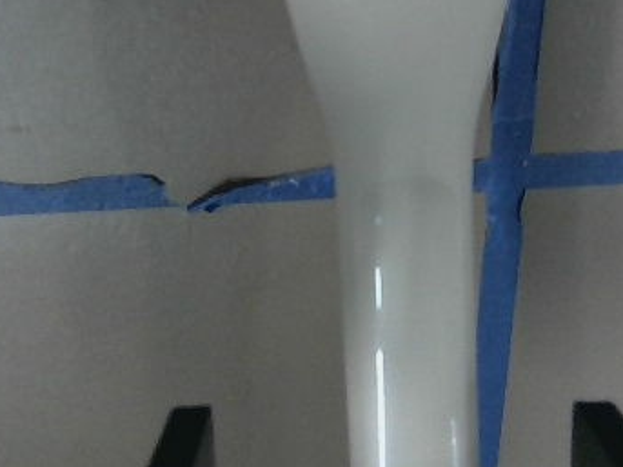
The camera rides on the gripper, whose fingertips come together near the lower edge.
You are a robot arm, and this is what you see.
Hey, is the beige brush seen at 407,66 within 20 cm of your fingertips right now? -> yes
